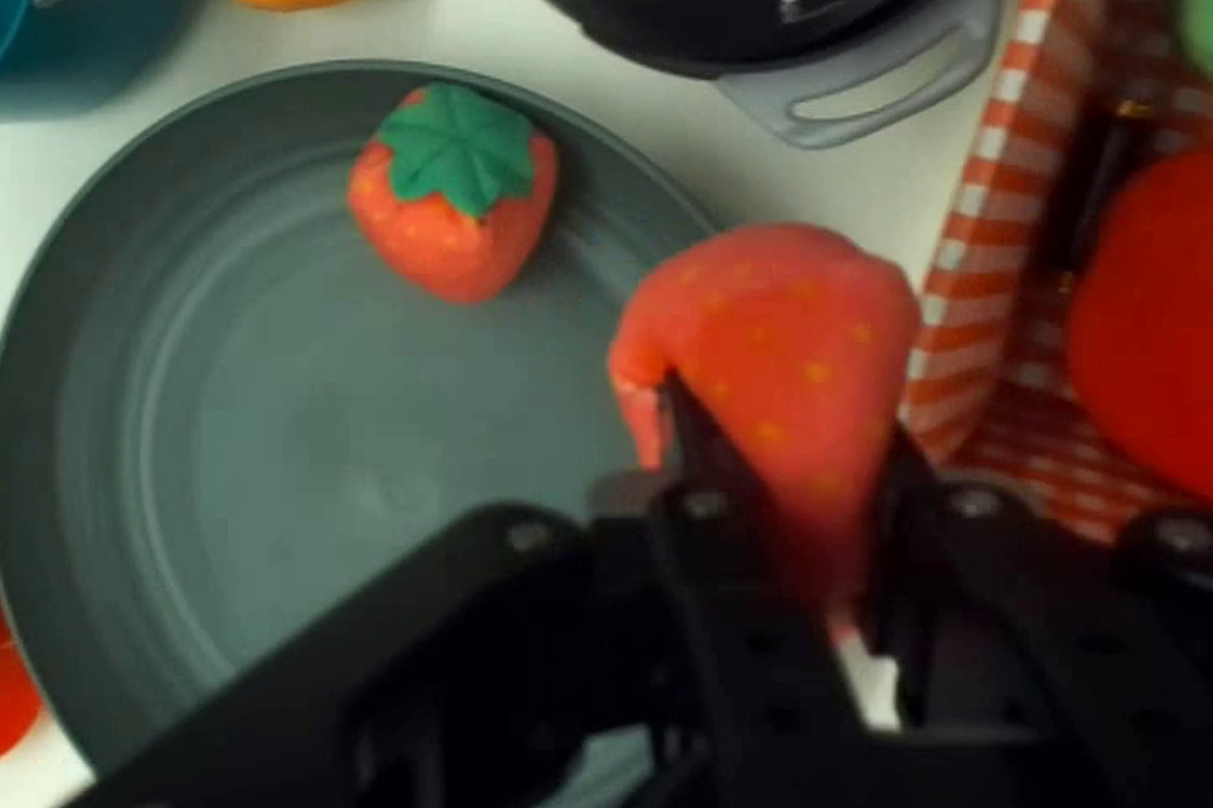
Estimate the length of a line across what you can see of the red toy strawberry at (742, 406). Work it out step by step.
Real span ≈ 3.7 cm
Opposite edges: (611, 379), (889, 438)
Apparent span = √((889 − 611)² + (438 − 379)²) = 284 px
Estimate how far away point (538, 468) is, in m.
0.357
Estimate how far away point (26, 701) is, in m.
0.422
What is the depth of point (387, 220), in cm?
30.6
